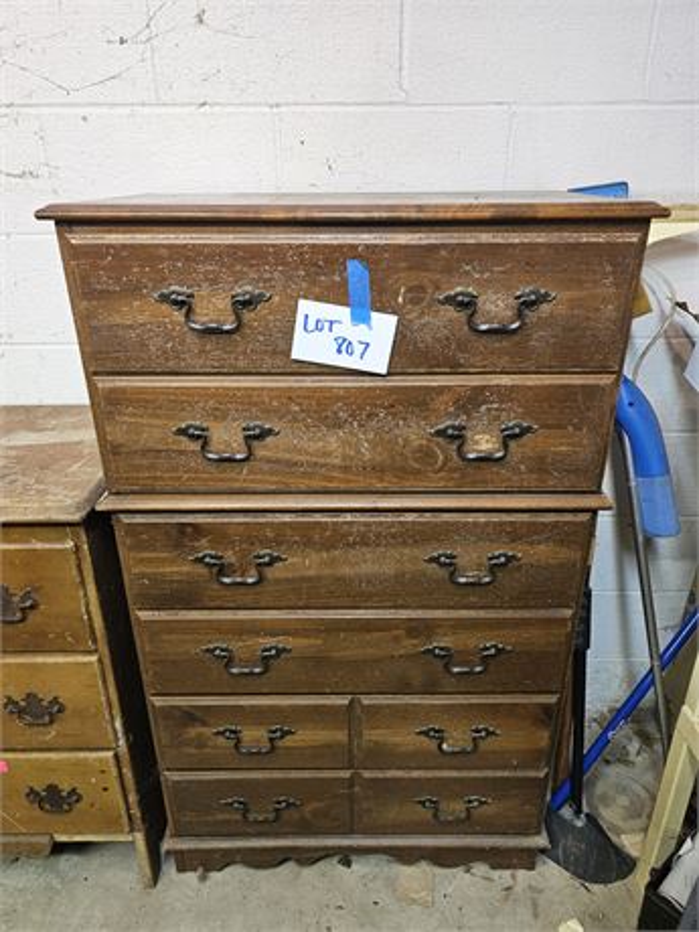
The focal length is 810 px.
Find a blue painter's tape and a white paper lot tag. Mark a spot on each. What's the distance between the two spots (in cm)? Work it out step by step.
Blue painter's tape: pixel (359, 292), depth ~ 113.8 cm
White paper lot tag: pixel (343, 337), depth ~ 116.3 cm
Offset across the image ~ 6.3 cm
Depth offset = 116.3 - 113.8 = 2.5 cm
Total distance = sqrt(offset across the image**2 + depth offset**2) = sqrt(6.3**2 + 2.5**2) = 6.8 cm
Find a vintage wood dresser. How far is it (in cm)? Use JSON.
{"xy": [355, 505], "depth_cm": 126.3}
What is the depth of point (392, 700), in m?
1.450
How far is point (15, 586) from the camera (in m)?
1.333
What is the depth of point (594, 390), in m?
1.190
